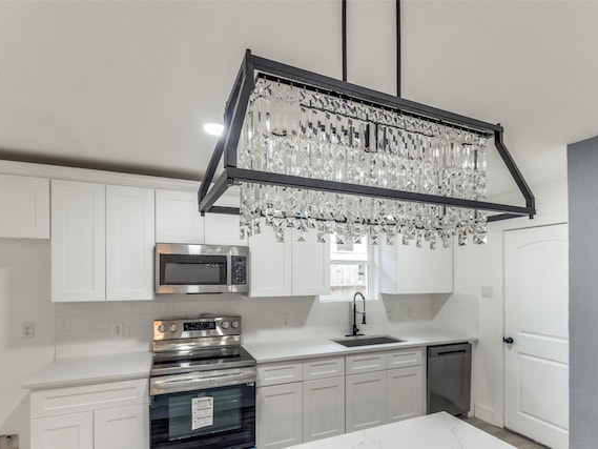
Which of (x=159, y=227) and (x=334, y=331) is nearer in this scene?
(x=159, y=227)

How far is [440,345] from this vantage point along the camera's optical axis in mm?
3695

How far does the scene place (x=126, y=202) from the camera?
288 cm

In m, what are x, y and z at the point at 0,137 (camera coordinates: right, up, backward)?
(-1.80, 0.53, -2.31)

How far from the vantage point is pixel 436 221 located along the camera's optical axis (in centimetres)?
143

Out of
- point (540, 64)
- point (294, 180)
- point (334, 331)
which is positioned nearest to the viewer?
point (294, 180)

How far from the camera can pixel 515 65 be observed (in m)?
1.43

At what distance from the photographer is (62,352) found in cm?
294

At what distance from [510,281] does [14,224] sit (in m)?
4.16

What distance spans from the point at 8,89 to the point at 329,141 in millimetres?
1482

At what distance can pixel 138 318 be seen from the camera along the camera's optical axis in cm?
316

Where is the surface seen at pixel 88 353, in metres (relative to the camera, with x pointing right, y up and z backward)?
(-1.65, -1.02, -3.00)

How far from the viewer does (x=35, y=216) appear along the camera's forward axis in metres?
2.62

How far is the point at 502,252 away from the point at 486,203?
2.98m

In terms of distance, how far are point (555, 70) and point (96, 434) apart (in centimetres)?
322

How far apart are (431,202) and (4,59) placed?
5.26ft

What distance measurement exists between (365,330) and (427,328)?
2.95 ft

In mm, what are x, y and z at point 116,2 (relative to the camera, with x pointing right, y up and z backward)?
(-532, 646, -1108)

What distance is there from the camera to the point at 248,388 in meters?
2.82

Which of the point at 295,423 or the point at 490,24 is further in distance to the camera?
the point at 295,423

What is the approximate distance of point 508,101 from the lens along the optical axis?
174 centimetres

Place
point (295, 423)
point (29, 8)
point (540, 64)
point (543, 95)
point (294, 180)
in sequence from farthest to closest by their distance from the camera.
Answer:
point (295, 423), point (543, 95), point (540, 64), point (29, 8), point (294, 180)

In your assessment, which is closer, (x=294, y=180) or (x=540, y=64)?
(x=294, y=180)
